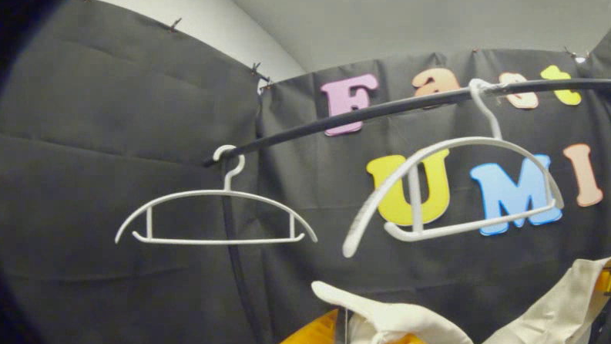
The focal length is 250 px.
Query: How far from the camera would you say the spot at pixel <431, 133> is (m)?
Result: The camera is 0.981 m from the spot at pixel <431, 133>.
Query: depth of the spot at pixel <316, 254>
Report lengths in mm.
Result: Its depth is about 952 mm.
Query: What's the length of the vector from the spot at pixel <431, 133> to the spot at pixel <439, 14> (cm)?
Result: Around 195.7 cm.
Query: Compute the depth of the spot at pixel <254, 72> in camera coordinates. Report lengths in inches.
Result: Its depth is about 59.5 in.
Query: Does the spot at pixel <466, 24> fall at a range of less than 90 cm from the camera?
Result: No.
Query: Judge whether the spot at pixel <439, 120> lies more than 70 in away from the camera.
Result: No.
